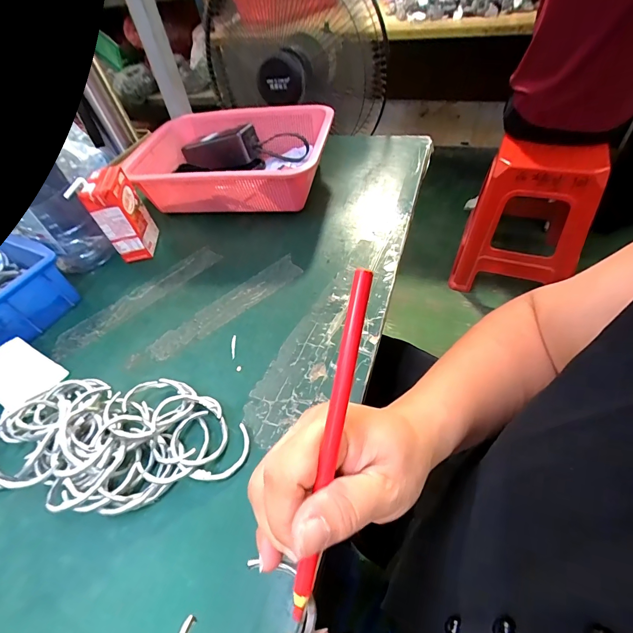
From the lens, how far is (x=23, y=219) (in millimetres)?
438

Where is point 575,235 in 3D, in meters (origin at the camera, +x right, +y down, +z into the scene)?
(0.815, -0.256, 1.112)

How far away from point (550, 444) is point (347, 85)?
25.97 inches

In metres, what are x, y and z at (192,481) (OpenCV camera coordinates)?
(-0.103, 0.137, 0.293)

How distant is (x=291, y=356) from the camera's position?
0.365 m

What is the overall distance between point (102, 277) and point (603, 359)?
1.808 feet

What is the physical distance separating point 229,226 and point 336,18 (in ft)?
1.428

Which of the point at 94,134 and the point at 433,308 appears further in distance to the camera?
the point at 433,308

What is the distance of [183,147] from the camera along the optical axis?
0.593 meters

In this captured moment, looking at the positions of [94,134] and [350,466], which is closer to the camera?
[350,466]

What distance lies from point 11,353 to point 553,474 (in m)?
0.489

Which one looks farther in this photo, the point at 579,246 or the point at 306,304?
the point at 579,246

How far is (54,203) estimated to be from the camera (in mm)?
467

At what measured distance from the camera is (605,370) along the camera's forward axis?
0.181 metres

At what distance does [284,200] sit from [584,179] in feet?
3.145

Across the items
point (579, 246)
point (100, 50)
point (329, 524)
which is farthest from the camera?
point (100, 50)

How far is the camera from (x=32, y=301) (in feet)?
1.354

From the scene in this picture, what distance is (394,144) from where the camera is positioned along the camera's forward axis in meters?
0.606

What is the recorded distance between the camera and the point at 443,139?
2.158m

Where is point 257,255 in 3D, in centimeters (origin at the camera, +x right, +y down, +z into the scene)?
(-7.8, -8.1, 47.1)

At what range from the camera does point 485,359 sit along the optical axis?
0.880 ft

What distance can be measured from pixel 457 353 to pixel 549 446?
0.359 feet

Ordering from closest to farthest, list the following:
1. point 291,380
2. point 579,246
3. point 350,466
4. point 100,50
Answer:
1. point 350,466
2. point 291,380
3. point 579,246
4. point 100,50
